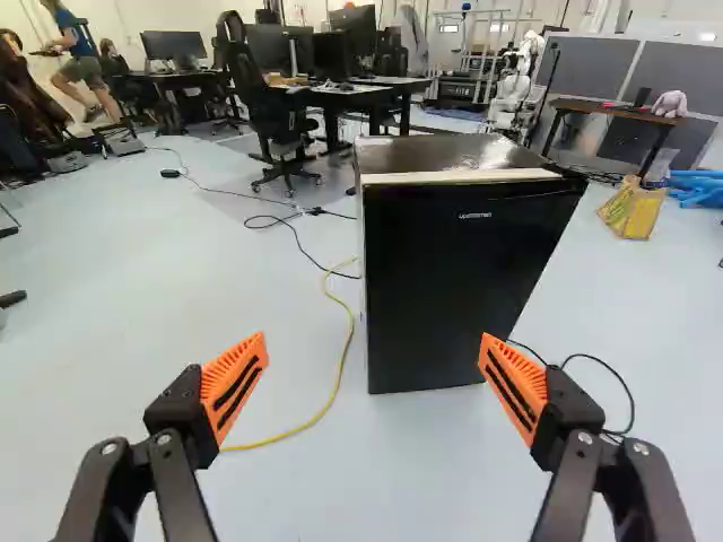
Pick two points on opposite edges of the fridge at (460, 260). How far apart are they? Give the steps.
True span ≈ 46.6 cm
Edge pixels: (361, 266), (550, 255)
Span in the image = √((550 − 361)² + (266 − 255)²) = 189 px
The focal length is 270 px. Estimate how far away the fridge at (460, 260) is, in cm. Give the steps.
Depth = focal length × true span / span in the image = 270 × 46.6 / 189 = 66.6 cm
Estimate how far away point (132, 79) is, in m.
4.21
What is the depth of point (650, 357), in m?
1.16
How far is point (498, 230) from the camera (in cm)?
60.1
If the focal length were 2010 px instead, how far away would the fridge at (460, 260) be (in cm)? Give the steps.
Depth = focal length × true span / span in the image = 2010 × 46.6 / 189 = 495.6 cm
